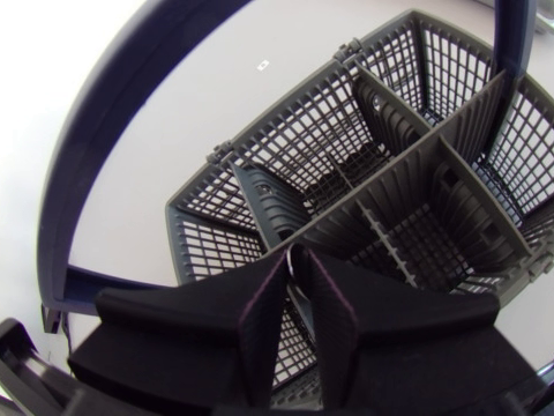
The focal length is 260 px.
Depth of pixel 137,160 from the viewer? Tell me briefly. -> The depth of pixel 137,160 is 467 millimetres.
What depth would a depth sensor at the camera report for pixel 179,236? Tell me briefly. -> Pixel 179,236 lies at roughly 169 millimetres from the camera.
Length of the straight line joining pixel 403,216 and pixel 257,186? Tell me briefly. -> The Euclidean distance from pixel 403,216 to pixel 257,186 measures 106 millimetres.
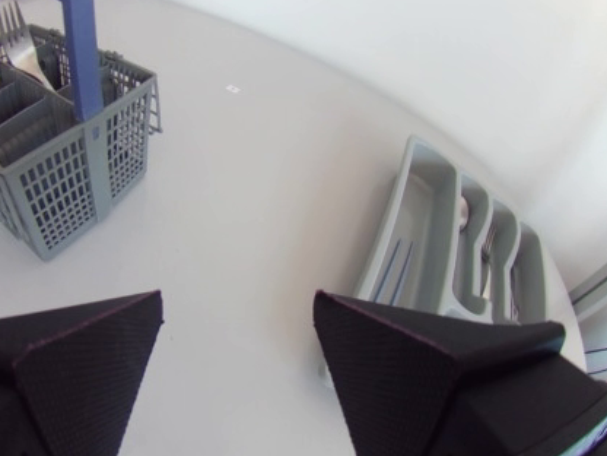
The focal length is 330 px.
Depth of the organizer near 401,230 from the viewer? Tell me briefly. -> The depth of the organizer near 401,230 is 403 millimetres.
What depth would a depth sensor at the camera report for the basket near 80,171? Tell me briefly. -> The basket near 80,171 lies at roughly 200 millimetres from the camera.
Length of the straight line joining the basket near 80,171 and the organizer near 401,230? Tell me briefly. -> The Euclidean distance from the basket near 80,171 to the organizer near 401,230 measures 352 millimetres.
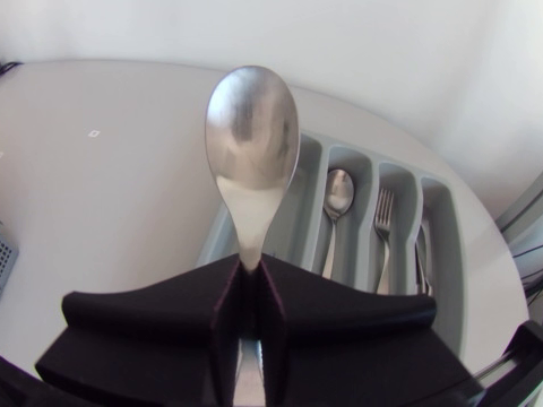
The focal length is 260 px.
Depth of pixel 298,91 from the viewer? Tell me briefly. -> The depth of pixel 298,91 is 485 millimetres.
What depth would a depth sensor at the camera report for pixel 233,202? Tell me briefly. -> Pixel 233,202 lies at roughly 99 millimetres from the camera.
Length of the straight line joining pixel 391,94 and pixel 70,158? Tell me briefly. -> The Euclidean distance from pixel 391,94 to pixel 70,158 measures 605 millimetres.
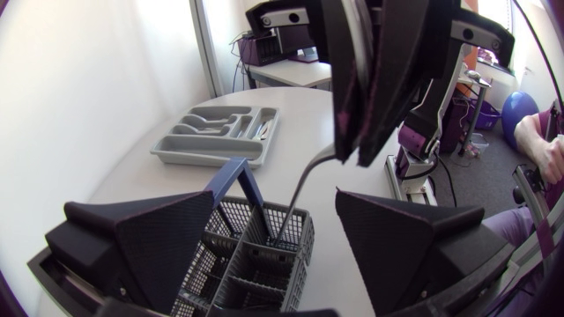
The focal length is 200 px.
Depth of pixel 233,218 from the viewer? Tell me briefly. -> The depth of pixel 233,218 is 312 millimetres.
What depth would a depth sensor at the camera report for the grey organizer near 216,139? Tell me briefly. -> The grey organizer near 216,139 lies at roughly 553 millimetres from the camera.
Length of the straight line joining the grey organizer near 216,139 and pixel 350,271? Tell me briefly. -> The Euclidean distance from the grey organizer near 216,139 to pixel 350,271 measures 467 millimetres.
